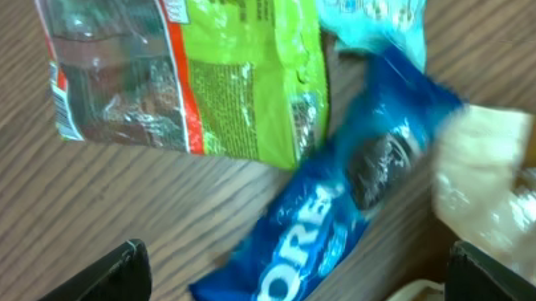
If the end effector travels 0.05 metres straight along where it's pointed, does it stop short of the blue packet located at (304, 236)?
yes
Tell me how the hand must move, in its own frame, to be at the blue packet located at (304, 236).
Go 0.004 metres right, 0.087 metres down and 0.108 metres forward.
